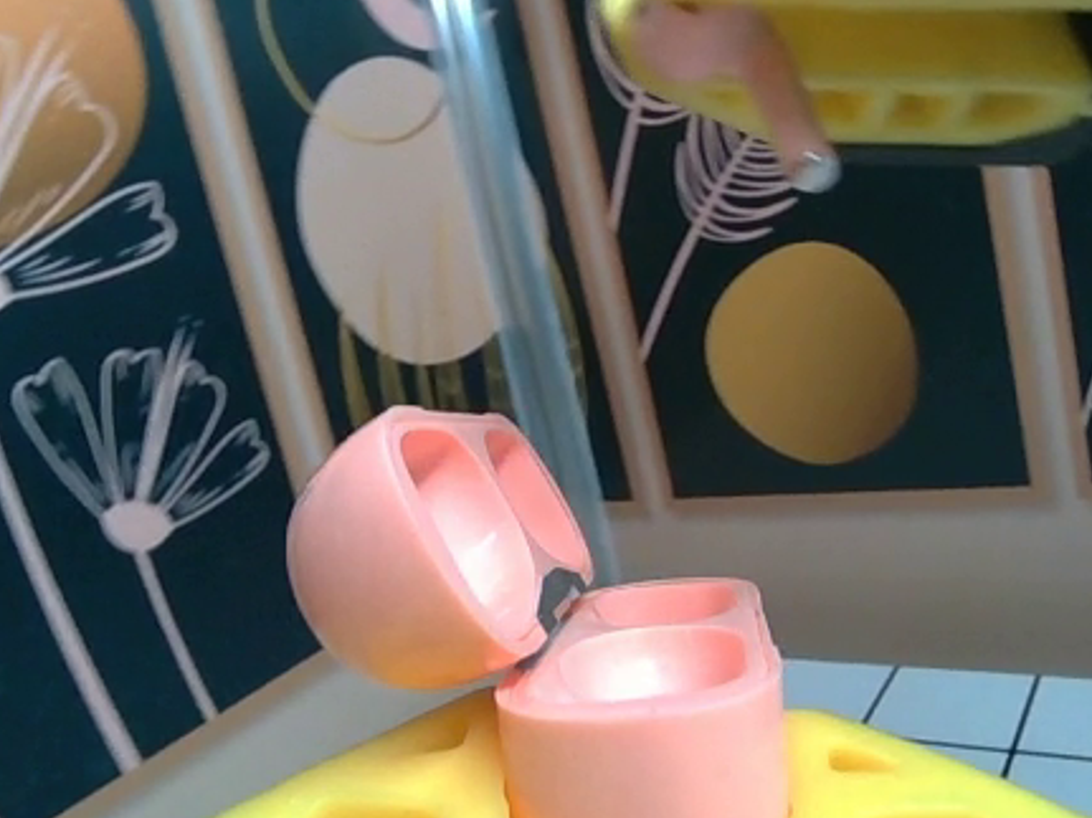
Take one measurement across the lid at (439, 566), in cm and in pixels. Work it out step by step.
Physical span ~ 2.1 cm
Opposite edges: (367, 423), (491, 670)
Span in the image = sqrt((491 - 367)**2 + (670 - 423)**2) = 276 px
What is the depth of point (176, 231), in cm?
64.3
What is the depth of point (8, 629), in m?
0.539
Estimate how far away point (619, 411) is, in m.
0.905
